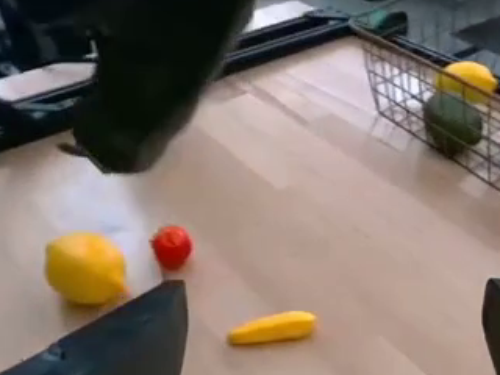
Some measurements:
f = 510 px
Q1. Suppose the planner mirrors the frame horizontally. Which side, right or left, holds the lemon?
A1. right

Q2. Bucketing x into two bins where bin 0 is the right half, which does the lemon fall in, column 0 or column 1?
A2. column 1

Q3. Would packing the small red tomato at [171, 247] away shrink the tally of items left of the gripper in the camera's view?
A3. yes

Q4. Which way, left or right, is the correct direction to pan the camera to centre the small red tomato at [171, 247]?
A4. left

